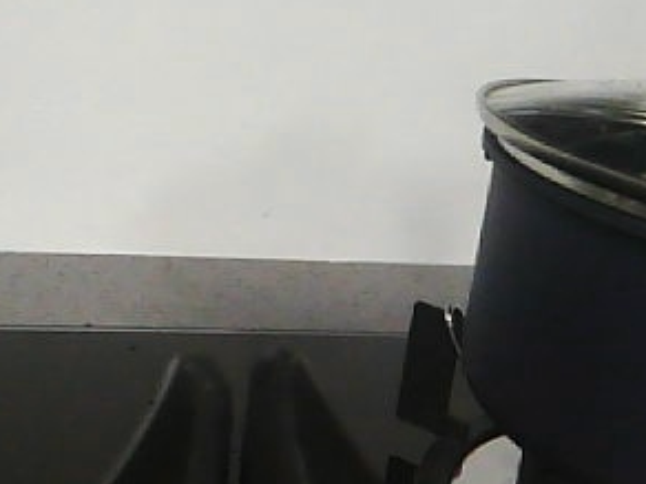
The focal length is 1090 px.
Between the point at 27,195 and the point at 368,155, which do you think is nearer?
the point at 27,195

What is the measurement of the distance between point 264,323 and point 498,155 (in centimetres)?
22.7

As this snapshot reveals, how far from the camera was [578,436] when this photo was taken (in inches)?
12.72

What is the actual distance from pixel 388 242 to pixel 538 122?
286 mm

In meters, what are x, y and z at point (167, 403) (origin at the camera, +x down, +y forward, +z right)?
(0.015, 0.100, -0.014)

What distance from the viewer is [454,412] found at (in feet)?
1.502

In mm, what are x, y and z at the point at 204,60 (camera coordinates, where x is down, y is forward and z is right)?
(-93, 553, -61)

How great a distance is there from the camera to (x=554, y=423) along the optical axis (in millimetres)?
330

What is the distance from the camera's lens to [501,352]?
347 mm

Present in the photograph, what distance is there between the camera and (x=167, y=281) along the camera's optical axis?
0.564m

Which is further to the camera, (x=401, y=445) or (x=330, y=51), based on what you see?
(x=330, y=51)

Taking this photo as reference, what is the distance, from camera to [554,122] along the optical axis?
0.338m

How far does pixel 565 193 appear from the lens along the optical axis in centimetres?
30.8

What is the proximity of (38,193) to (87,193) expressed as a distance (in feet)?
0.082

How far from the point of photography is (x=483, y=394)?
1.177 feet

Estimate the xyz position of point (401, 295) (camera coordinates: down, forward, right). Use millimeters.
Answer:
(28, 588, 41)

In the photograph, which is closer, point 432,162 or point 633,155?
point 633,155

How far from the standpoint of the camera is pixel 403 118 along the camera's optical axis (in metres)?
0.593

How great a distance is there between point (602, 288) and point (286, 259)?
0.320m

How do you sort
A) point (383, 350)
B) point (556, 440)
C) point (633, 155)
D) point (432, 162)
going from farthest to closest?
point (432, 162), point (383, 350), point (556, 440), point (633, 155)

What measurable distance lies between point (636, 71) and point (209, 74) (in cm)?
23.9

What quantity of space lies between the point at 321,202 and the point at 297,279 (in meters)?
0.046

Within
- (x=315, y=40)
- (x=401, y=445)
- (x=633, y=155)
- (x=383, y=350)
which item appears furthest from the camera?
(x=315, y=40)
